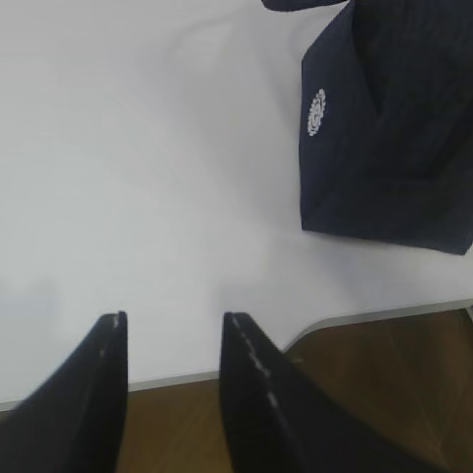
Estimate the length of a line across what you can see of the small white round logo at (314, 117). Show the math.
Real size ~ 3.7 cm
Endpoints: (311, 136), (320, 89)
Size in pixels = sqrt((320 - 311)**2 + (136 - 89)**2) = 48 px
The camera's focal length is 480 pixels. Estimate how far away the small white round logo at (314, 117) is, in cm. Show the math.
Depth = focal length * real size / size in pixels = 480 * 3.7 / 48 = 37.0 cm
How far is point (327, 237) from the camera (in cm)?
38.9
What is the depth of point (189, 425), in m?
0.954
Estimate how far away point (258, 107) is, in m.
0.480
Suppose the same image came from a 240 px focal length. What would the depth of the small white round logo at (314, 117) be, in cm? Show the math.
Depth = focal length * real size / size in pixels = 240 * 3.7 / 48 = 18.5 cm
